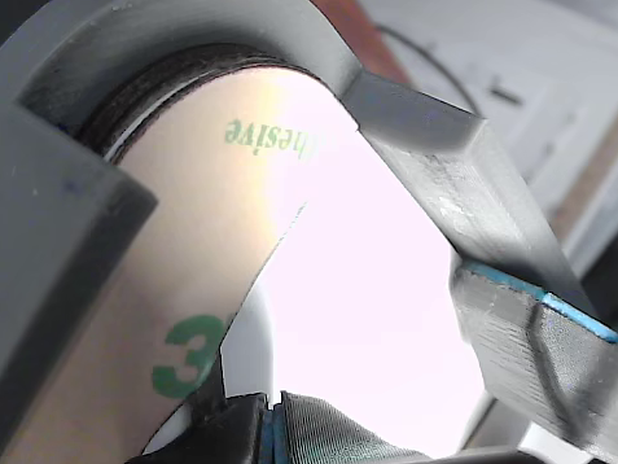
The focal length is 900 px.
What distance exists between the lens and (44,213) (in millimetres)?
76

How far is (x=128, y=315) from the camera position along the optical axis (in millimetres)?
100

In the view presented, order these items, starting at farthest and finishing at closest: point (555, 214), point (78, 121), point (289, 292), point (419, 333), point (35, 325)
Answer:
point (555, 214)
point (419, 333)
point (289, 292)
point (78, 121)
point (35, 325)

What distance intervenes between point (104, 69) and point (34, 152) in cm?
1.7

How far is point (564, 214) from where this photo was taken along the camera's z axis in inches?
63.36

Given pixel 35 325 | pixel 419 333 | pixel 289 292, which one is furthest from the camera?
pixel 419 333

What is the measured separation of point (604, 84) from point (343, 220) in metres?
1.755

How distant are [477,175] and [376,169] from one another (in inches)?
0.61

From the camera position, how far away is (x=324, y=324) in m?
0.133

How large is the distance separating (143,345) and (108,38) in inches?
1.43

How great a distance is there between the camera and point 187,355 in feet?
0.364

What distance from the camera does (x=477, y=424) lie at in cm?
19.5

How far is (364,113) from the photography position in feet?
0.397

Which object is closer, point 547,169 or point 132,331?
point 132,331

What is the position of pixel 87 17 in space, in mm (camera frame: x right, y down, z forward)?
(-24, -23, 89)

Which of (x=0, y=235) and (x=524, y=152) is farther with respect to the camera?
(x=524, y=152)

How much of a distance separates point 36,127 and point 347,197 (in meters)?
0.053

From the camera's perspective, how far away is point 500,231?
0.442 ft

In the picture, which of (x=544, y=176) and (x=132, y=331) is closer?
(x=132, y=331)

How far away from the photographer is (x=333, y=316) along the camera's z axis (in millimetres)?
134

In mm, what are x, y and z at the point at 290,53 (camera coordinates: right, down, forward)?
(-2, -23, 113)

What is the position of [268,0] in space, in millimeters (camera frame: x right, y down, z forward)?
(-5, -29, 107)
